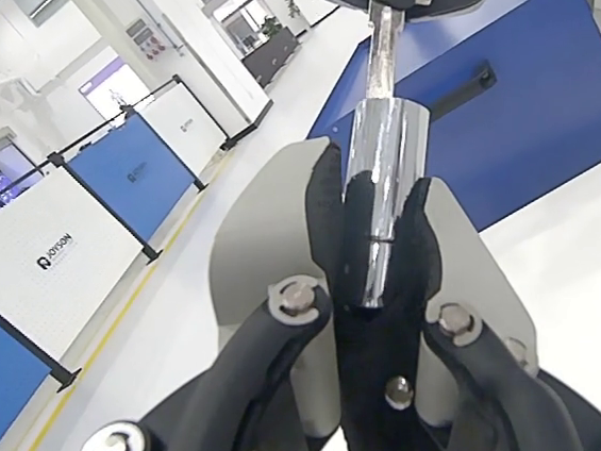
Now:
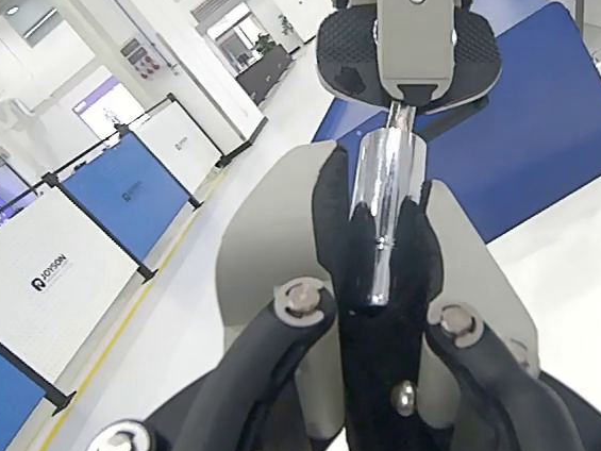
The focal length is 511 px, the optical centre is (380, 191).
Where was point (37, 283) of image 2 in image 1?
[43, 262]
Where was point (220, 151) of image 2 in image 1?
[225, 133]
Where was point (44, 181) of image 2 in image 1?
[49, 160]
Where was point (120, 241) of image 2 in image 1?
[125, 222]
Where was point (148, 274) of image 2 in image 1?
[152, 255]
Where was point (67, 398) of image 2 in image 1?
[72, 375]
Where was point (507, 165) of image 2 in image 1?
[514, 147]
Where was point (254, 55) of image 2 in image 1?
[260, 38]
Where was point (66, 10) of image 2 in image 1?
out of view
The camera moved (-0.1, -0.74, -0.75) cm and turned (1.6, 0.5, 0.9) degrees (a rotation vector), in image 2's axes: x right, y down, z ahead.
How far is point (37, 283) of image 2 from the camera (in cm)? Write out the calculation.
Same point in image 1: (43, 262)
Lens distortion: too large to triangulate
Depth by eye ≈ 340.6 cm
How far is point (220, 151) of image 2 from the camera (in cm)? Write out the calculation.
Same point in image 1: (225, 133)
Lens distortion: small
Without the rotation = (225, 133) rotated by (-1.6, -0.5, -0.9) degrees = (220, 150)
Parallax in y = 150 − 151 = -1 px, too small to triangulate
Depth by eye ≈ 647.3 cm
